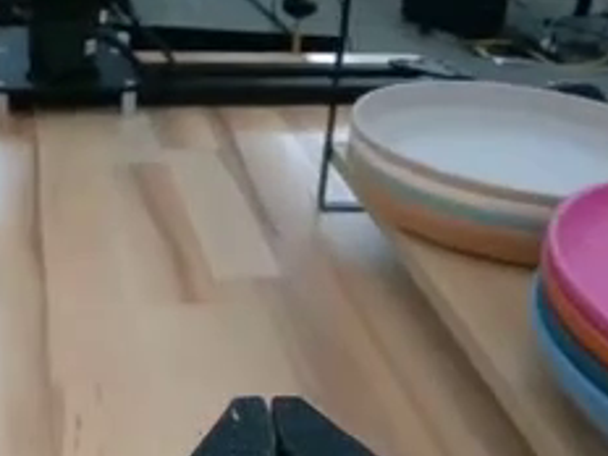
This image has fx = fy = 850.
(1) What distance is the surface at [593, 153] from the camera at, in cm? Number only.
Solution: 53.3
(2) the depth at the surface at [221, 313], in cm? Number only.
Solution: 44.1
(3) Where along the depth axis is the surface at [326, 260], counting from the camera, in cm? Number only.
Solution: 50.9
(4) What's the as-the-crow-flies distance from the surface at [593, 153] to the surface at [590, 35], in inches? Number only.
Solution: 141.4
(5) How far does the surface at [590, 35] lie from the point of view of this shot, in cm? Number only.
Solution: 388.2
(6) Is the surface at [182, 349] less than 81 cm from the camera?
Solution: yes
